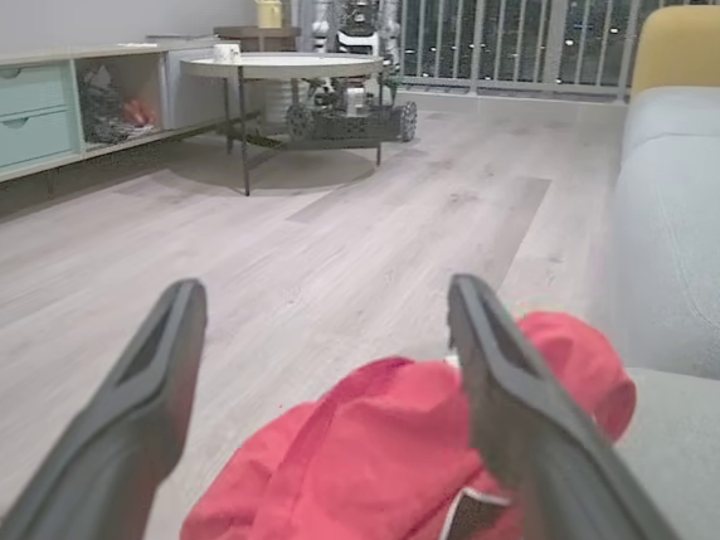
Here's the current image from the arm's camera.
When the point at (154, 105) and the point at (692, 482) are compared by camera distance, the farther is the point at (154, 105).
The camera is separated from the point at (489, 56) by three hundred eighty-nine centimetres.
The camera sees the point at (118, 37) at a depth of two hundred forty-seven centimetres.
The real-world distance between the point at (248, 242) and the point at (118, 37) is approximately one hundred thirty-two centimetres.
